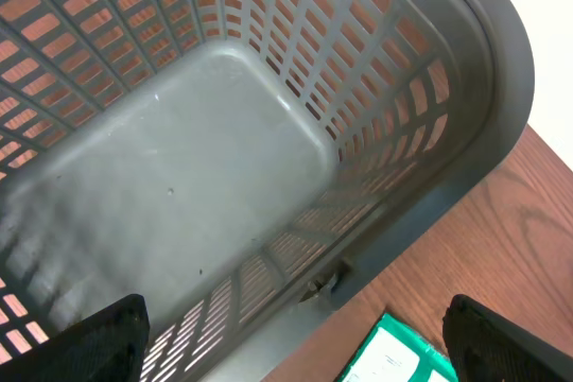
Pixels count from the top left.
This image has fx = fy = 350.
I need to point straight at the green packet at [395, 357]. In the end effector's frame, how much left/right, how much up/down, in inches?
Aligning the claw with the green packet at [395, 357] in the gripper's frame takes 4.7 in to the right and 11.2 in down.
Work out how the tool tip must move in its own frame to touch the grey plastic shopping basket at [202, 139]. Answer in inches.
Using the gripper's own axes, the move from the fingertips to the grey plastic shopping basket at [202, 139] is 4.4 in to the left, 2.2 in down and 13.0 in forward.
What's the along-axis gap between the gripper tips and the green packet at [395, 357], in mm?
209 mm more.
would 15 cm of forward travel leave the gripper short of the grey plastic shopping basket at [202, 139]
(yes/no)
Yes
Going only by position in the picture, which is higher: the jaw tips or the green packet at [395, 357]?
In the picture, the jaw tips appear higher than the green packet at [395, 357].
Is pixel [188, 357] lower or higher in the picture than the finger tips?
Pixel [188, 357] is lower in the picture.
